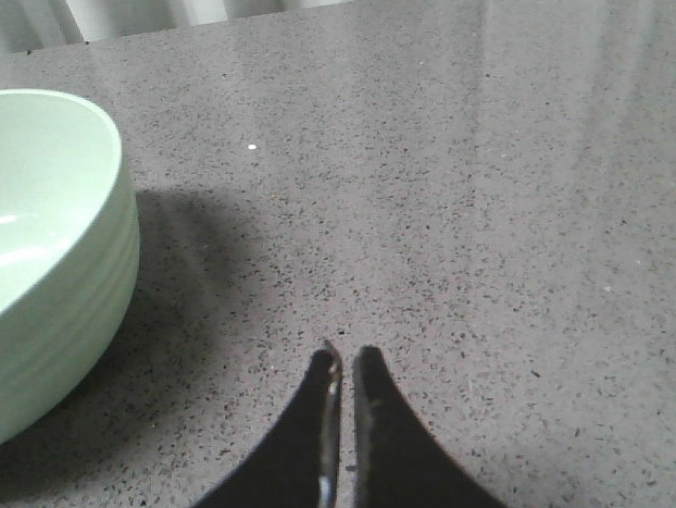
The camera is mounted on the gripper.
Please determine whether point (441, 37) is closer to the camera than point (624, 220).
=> No
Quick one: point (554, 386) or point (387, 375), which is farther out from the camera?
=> Point (554, 386)
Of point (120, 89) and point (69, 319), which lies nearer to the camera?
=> Point (69, 319)
